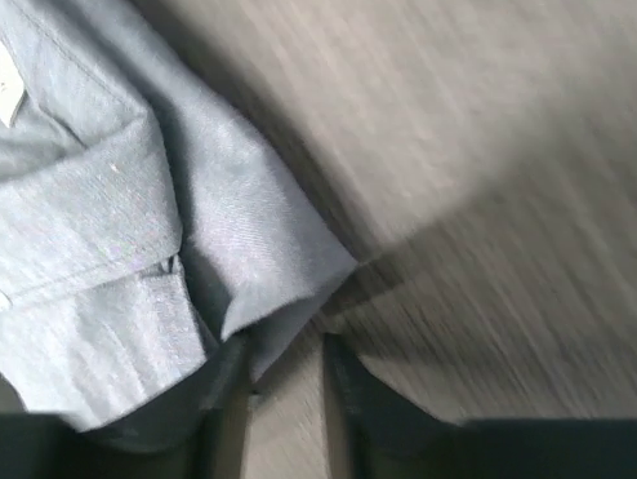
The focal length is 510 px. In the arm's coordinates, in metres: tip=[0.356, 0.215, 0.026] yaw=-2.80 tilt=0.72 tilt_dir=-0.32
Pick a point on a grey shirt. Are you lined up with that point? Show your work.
Grey shirt: at (101, 234)
Spot straight below the gripper: (283, 343)
Error right in the picture ≈ -0.054 m
Error up in the picture ≈ 0.028 m
Picture right, in the arm's axes = (cos(yaw), sin(yaw)) = (cos(-2.80), sin(-2.80)) = (-0.942, -0.335)
Picture up, in the arm's axes = (-sin(yaw), cos(yaw)) = (0.335, -0.942)
Move = error right × picture right + error up × picture up = -0.054 × (-0.942, -0.335) + 0.028 × (0.335, -0.942) = (0.060, -0.008) m
Goal = tip + move = (0.356, 0.215) + (0.060, -0.008) = (0.416, 0.207) m
Length of the move = √(0.060² + (-0.008)²) = 0.061 m
Lined up (within 0.02 m)? 0.061 ≥ 0.02, so no
